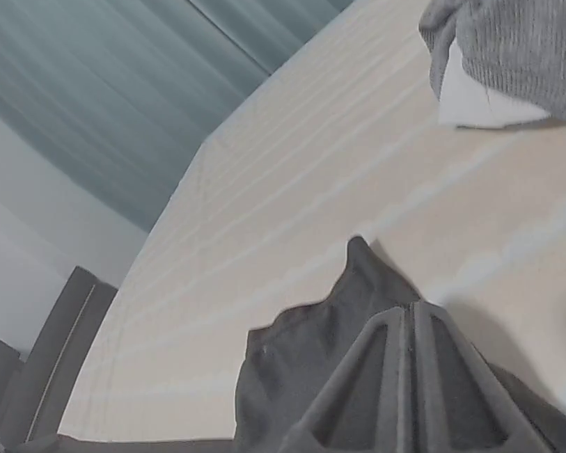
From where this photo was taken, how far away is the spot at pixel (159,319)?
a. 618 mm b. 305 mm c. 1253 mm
a. 618 mm
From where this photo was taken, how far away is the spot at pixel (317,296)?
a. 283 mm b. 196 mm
a. 283 mm
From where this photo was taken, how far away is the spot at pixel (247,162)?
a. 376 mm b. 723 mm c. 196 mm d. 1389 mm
b. 723 mm
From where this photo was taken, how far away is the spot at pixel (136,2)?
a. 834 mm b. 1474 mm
b. 1474 mm
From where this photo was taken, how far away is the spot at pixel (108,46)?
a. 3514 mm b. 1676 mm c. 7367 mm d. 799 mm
b. 1676 mm
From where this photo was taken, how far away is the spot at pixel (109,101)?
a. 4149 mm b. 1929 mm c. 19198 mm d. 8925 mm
b. 1929 mm
